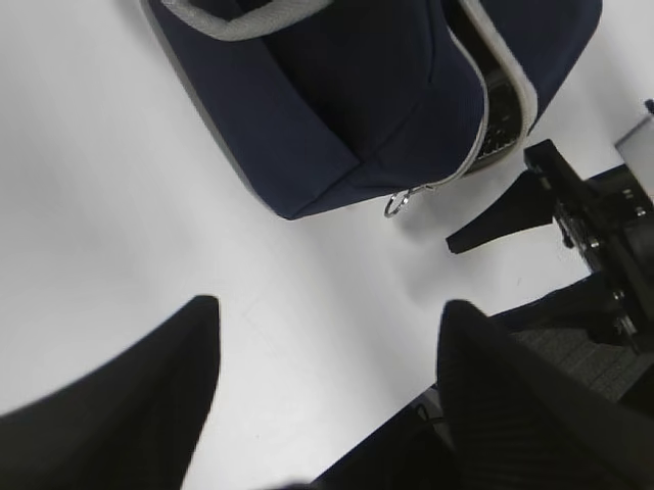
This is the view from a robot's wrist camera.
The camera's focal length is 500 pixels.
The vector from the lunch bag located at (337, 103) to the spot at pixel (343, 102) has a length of 0.5 cm.
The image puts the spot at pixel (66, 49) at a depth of 32.0 cm.
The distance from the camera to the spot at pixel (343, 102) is 23.7 cm.
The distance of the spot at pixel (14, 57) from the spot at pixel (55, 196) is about 9.0 cm.
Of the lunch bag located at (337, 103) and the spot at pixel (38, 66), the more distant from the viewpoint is the spot at pixel (38, 66).
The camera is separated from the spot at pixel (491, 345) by 9.4 cm.
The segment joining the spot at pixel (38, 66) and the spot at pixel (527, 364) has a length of 33.4 cm.
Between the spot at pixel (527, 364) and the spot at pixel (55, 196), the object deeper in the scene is the spot at pixel (55, 196).
